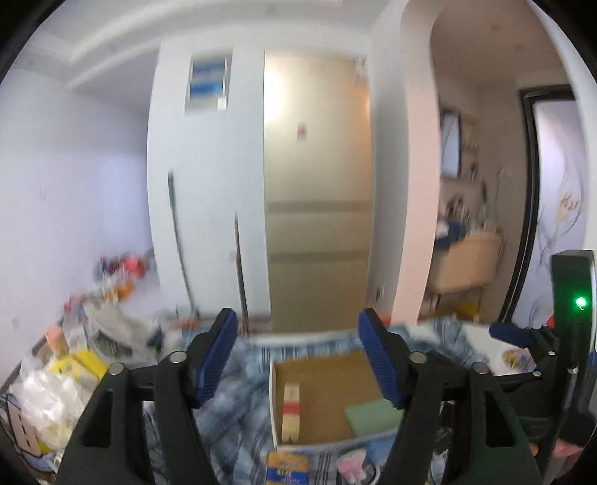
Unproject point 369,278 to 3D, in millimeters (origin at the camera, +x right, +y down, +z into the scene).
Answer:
(559, 213, 1737)

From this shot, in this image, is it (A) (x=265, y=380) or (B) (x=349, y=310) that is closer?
(A) (x=265, y=380)

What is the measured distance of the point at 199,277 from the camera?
1626 mm

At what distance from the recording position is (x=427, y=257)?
1.266 m

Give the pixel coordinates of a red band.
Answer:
(291, 409)

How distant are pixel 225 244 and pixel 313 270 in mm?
750

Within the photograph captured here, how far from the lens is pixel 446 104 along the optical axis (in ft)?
4.417

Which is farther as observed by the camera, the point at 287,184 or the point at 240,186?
the point at 240,186

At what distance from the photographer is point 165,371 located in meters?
0.064

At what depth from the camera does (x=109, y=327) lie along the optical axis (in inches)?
11.99

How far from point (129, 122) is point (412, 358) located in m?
3.822

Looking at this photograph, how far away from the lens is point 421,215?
1181mm

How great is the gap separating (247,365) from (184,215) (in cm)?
137.0

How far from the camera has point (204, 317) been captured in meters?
1.736

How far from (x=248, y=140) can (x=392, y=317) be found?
59.55 inches

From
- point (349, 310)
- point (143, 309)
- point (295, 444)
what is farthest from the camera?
point (143, 309)

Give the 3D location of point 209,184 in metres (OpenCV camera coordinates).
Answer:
(-0.605, -0.457, 1.438)

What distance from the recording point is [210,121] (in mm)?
1302
